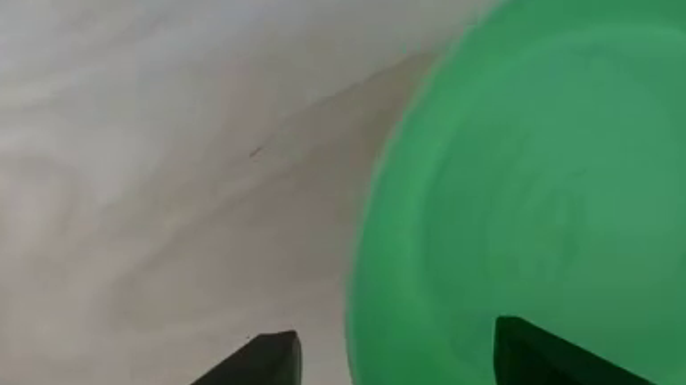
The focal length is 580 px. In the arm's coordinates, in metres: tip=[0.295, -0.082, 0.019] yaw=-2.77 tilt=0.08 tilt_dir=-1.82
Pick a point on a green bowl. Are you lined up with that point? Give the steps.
Green bowl: pixel (642, 177)
Spot straight below the gripper: (384, 308)
Gap right in the image: about 0.058 m
Gap up in the image: about 0.026 m
Image right, in the arm's axes = (cos(yaw), sin(yaw)) = (cos(-2.77), sin(-2.77)) = (-0.932, -0.363)
Image up, in the arm's axes = (-sin(yaw), cos(yaw)) = (0.363, -0.932)
Move = gap right * image right + gap up * image up = 0.058 * (-0.932, -0.363) + 0.026 * (0.363, -0.932) = (-0.045, -0.045) m
Goal = tip + move = (0.295, -0.082) + (-0.045, -0.045) = (0.250, -0.127) m
Distance to move = sqrt((-0.045)^2 + (-0.045)^2) = 0.064 m
Lined up (within 0.02 m)? 0.064 >= 0.02, so no
